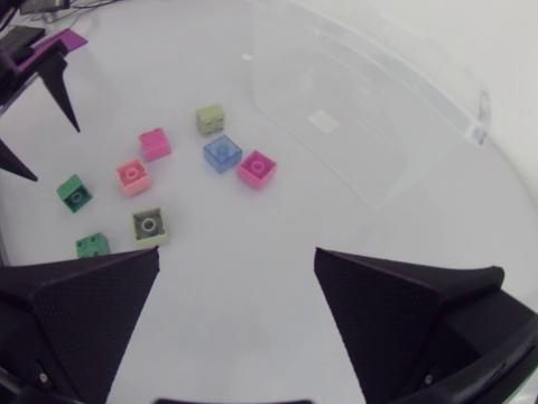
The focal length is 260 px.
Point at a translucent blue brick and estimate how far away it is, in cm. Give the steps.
Pixel: (223, 153)
Endpoints: (211, 164), (234, 142)
Span in the image = √((234 - 211)² + (164 - 142)²) = 32 px
True span ≈ 3.6 cm
Depth = focal length · true span / span in the image = 260 · 3.6 / 32 = 29.2 cm
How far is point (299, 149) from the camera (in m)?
0.321
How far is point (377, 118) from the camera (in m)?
0.200
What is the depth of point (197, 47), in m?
0.454
